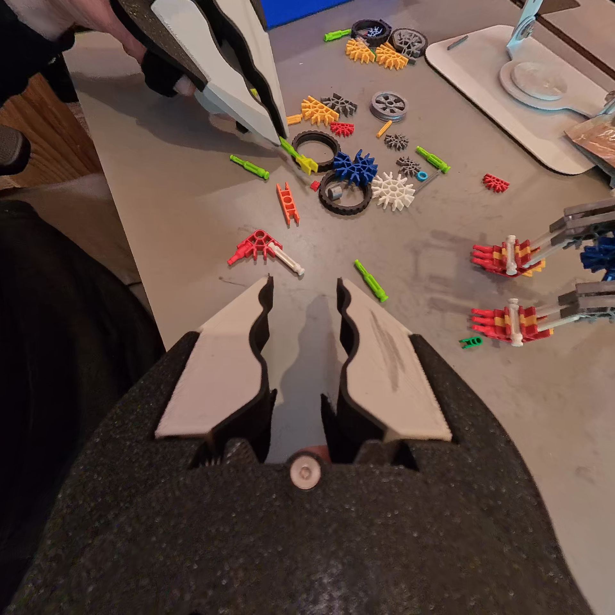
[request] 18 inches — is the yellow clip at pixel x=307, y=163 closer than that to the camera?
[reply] yes
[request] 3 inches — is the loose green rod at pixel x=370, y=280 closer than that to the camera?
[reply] no
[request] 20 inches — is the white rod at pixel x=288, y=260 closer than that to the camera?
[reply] yes
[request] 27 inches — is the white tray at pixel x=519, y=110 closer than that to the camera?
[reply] yes
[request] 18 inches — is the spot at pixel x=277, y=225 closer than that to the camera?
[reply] yes
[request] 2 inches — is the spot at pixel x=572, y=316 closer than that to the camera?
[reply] no
